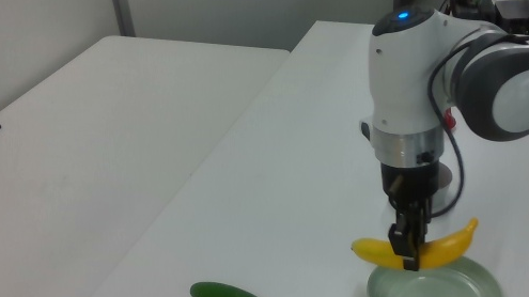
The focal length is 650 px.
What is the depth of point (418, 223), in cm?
86.2
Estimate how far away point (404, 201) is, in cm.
83.2
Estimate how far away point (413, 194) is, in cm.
82.3
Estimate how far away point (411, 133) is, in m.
0.77
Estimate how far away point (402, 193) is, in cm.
82.6
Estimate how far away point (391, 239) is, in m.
0.84
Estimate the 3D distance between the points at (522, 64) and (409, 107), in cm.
13.6
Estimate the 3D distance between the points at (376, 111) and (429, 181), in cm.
11.3
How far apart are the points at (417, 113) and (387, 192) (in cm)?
12.7
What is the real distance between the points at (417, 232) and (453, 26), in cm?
27.4
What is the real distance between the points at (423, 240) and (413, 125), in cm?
21.8
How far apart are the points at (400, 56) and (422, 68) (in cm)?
3.0
